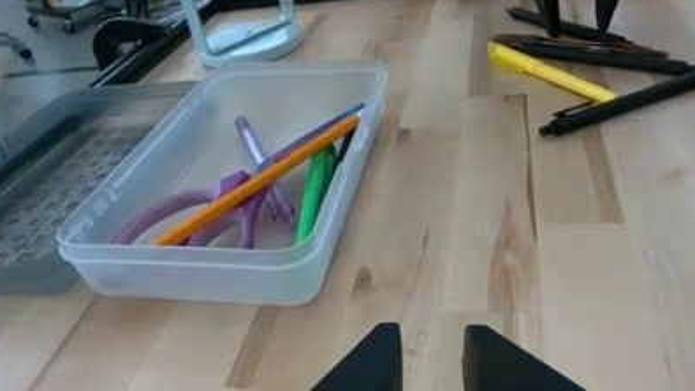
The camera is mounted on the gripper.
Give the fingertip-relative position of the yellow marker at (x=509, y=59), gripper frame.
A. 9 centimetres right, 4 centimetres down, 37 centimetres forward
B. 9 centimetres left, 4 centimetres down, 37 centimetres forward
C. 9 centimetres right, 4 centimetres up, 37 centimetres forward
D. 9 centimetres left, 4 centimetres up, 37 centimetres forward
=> C.
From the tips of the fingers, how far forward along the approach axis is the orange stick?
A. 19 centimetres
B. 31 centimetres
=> A.
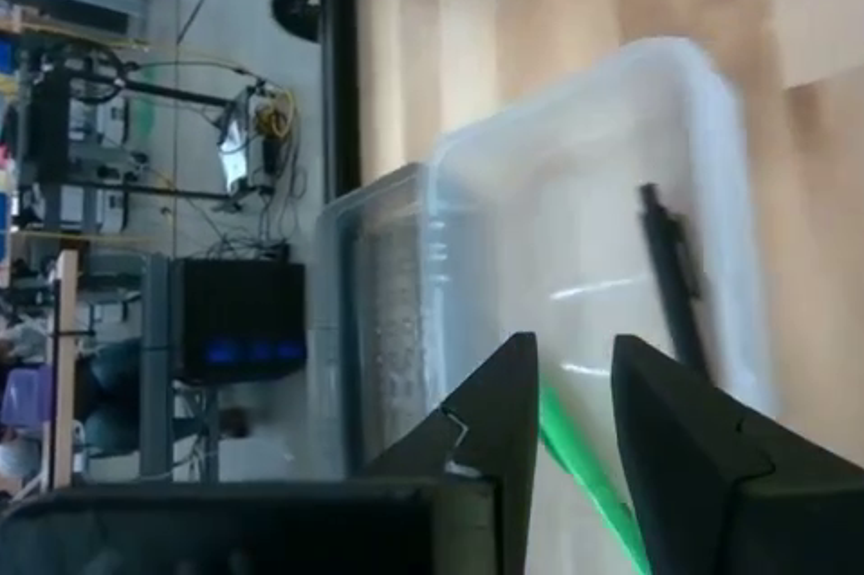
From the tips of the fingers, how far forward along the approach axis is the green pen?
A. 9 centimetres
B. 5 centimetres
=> A.
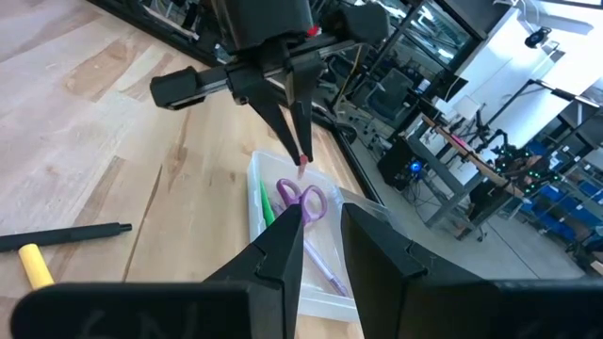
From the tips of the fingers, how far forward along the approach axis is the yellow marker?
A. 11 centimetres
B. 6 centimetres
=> B.
